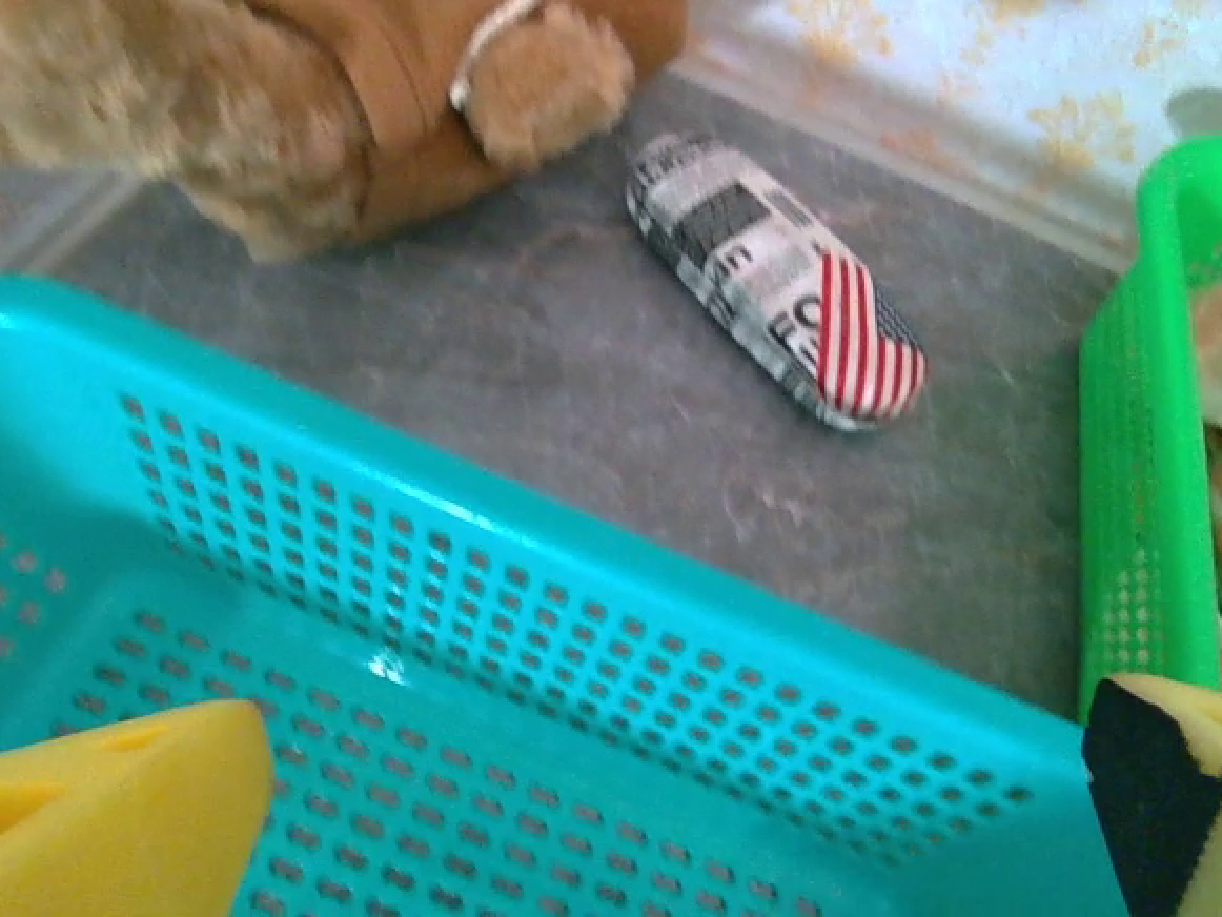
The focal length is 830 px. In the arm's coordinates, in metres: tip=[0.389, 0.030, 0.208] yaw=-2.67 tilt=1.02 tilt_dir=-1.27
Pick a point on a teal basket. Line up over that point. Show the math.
Teal basket: pixel (526, 604)
Spot straight below the gripper: (520, 840)
Error right in the picture: about -0.009 m
Error up in the picture: about 0.049 m
Picture right, in the arm's axes = (cos(yaw), sin(yaw)) = (cos(-2.67), sin(-2.67)) = (-0.891, -0.454)
Picture up, in the arm's axes = (-sin(yaw), cos(yaw)) = (0.454, -0.891)
Move = error right * picture right + error up * picture up = -0.009 * (-0.891, -0.454) + 0.049 * (0.454, -0.891) = (0.030, -0.040) m
New position = tip + move = (0.389, 0.030) + (0.030, -0.040) = (0.419, -0.010) m
Distance to move = sqrt(0.030^2 + (-0.040)^2) = 0.050 m
Lined up to begin with (within 0.02 m)? 0.050 >= 0.02, so no
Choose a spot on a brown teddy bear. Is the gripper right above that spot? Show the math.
Brown teddy bear: pixel (358, 55)
Spot straight below the gripper: (520, 840)
Error right in the picture: about -0.081 m
Error up in the picture: about 0.225 m
Picture right, in the arm's axes = (cos(yaw), sin(yaw)) = (cos(-2.67), sin(-2.67)) = (-0.891, -0.454)
Picture up, in the arm's axes = (-sin(yaw), cos(yaw)) = (0.454, -0.891)
Move = error right * picture right + error up * picture up = -0.081 * (-0.891, -0.454) + 0.225 * (0.454, -0.891) = (0.174, -0.164) m
New position = tip + move = (0.389, 0.030) + (0.174, -0.164) = (0.563, -0.134) m
Distance to move = sqrt(0.174^2 + (-0.164)^2) = 0.239 m
Lined up (within 0.02 m)? 0.239 >= 0.02, so no
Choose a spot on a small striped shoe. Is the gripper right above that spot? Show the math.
Small striped shoe: pixel (768, 276)
Spot straight below the gripper: (520, 840)
Error right in the picture: about 0.082 m
Error up in the picture: about 0.206 m
Picture right, in the arm's axes = (cos(yaw), sin(yaw)) = (cos(-2.67), sin(-2.67)) = (-0.891, -0.454)
Picture up, in the arm's axes = (-sin(yaw), cos(yaw)) = (0.454, -0.891)
Move = error right * picture right + error up * picture up = 0.082 * (-0.891, -0.454) + 0.206 * (0.454, -0.891) = (0.020, -0.221) m
New position = tip + move = (0.389, 0.030) + (0.020, -0.221) = (0.409, -0.191) m
Distance to move = sqrt(0.020^2 + (-0.221)^2) = 0.222 m
Lined up (within 0.02 m)? 0.222 >= 0.02, so no
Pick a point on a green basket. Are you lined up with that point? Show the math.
Green basket: pixel (1136, 474)
Spot straight below the gripper: (520, 840)
Error right in the picture: about 0.208 m
Error up in the picture: about 0.116 m
Picture right, in the arm's axes = (cos(yaw), sin(yaw)) = (cos(-2.67), sin(-2.67)) = (-0.891, -0.454)
Picture up, in the arm's axes = (-sin(yaw), cos(yaw)) = (0.454, -0.891)
Move = error right * picture right + error up * picture up = 0.208 * (-0.891, -0.454) + 0.116 * (0.454, -0.891) = (-0.133, -0.198) m
New position = tip + move = (0.389, 0.030) + (-0.133, -0.198) = (0.256, -0.168) m
Distance to move = sqrt((-0.133)^2 + (-0.198)^2) = 0.239 m
Lined up (within 0.02 m)? 0.239 >= 0.02, so no
